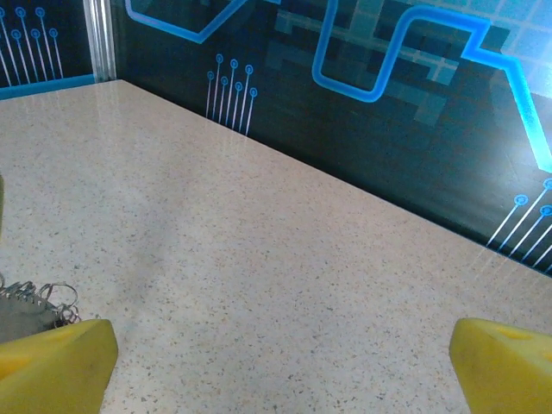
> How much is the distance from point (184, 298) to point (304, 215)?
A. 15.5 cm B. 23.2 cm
B.
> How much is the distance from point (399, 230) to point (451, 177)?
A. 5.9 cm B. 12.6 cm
B.
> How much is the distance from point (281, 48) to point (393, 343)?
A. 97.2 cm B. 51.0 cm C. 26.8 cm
B.
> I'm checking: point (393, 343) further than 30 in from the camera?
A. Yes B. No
B.
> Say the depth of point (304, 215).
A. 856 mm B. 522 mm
B.
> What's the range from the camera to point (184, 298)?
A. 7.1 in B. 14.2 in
B.
